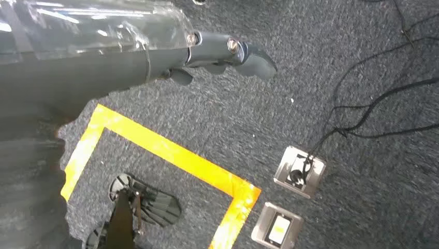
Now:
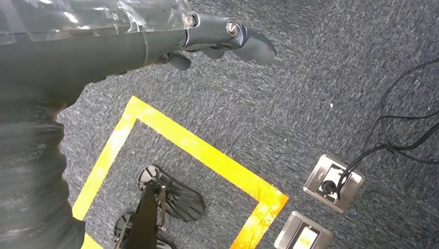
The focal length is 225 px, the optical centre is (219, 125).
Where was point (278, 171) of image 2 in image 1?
[249, 166]
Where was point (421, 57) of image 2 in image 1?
[361, 54]
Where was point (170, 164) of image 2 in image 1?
[143, 170]
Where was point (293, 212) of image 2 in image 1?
[266, 204]
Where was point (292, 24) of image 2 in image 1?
[252, 28]
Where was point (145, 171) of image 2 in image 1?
[116, 180]
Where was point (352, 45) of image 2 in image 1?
[305, 45]
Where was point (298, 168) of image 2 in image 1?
[267, 161]
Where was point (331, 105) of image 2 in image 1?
[292, 100]
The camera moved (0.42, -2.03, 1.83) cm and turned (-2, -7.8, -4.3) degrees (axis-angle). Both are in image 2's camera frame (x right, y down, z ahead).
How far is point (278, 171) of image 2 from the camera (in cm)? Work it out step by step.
Same point in image 1: (249, 166)
Lens distortion: small
Without the rotation = (249, 166) rotated by (2, 7.8, 4.3) degrees = (278, 162)
Shift in y = 162 − 171 = -9 px, too small to triangulate
Estimated depth ≈ 59.0 cm
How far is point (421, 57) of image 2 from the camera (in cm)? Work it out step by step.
Same point in image 1: (361, 54)
Lens distortion: small
Without the rotation = (361, 54) rotated by (2, 7.8, 4.3) degrees = (416, 51)
Shift in y = 51 − 57 = -6 px, too small to triangulate
Estimated depth ≈ 52.3 cm
